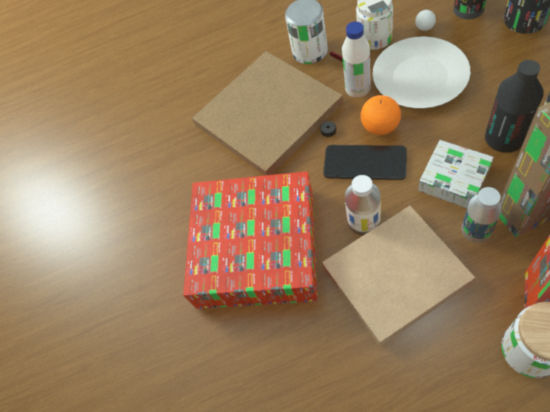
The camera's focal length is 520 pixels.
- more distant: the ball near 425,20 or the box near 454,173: The ball.
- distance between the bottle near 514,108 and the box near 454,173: 0.13 metres.
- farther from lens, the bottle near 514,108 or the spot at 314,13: The spot at 314,13.
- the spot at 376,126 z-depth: 0.92 metres.
